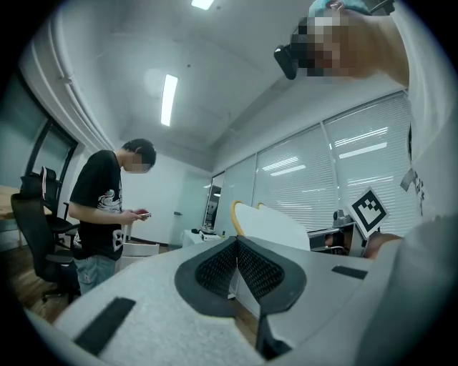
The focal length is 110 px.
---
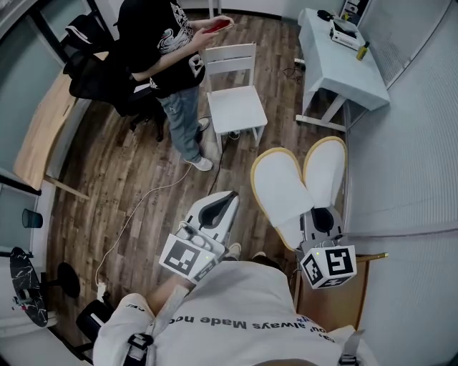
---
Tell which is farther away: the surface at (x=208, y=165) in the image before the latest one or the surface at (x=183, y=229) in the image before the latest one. surface at (x=208, y=165) in the image before the latest one
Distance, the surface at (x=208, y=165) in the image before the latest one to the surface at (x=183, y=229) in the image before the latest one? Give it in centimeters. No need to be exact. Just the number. 207
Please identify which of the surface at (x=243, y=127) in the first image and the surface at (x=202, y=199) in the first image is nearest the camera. surface at (x=243, y=127) in the first image
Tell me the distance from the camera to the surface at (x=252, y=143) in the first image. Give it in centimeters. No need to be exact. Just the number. 194
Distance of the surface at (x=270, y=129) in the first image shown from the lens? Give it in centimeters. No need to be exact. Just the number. 164
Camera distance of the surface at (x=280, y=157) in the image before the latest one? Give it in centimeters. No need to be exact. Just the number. 135
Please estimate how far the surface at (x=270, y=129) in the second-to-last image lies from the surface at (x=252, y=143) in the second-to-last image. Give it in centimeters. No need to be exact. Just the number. 42
